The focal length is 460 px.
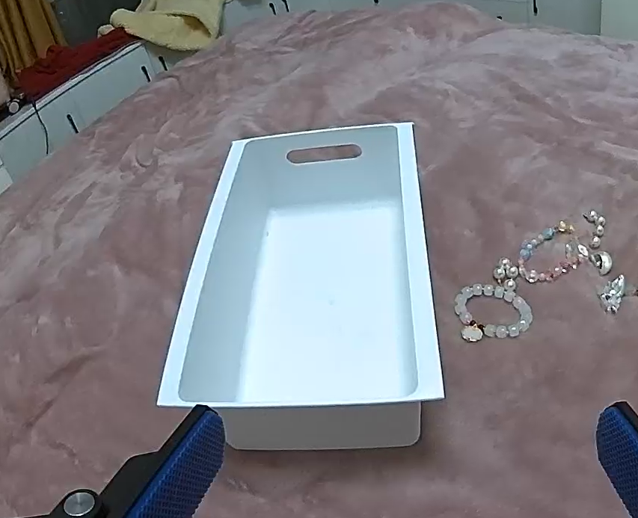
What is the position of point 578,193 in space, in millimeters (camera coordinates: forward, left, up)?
(451, -287, 78)

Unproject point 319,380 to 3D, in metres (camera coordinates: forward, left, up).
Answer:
(0.384, 0.002, -0.104)

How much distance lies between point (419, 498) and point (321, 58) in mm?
716

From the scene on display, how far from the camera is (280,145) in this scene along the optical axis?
1.540 ft

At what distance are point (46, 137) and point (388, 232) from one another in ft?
4.79

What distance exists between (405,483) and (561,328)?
7.29 inches

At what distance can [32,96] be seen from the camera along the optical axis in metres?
1.40

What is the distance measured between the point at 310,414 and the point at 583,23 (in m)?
1.80

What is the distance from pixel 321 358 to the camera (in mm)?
398

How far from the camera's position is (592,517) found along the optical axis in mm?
236

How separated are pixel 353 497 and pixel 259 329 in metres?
0.18

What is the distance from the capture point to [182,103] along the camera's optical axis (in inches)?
37.59

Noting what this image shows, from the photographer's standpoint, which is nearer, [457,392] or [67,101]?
[457,392]

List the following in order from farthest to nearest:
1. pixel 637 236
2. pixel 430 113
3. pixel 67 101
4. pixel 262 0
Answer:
1. pixel 262 0
2. pixel 67 101
3. pixel 430 113
4. pixel 637 236

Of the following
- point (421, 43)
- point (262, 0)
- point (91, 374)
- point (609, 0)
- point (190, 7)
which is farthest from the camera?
point (262, 0)

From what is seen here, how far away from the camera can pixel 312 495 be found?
12.60 inches

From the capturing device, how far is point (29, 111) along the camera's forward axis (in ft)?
4.37

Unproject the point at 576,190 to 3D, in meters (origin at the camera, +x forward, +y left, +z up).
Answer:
(0.454, -0.285, 0.080)

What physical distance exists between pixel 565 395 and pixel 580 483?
0.241 ft

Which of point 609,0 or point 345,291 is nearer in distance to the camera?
point 345,291

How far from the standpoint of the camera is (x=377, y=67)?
0.73 metres

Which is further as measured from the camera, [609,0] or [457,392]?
[609,0]

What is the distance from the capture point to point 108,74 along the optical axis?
1502 millimetres
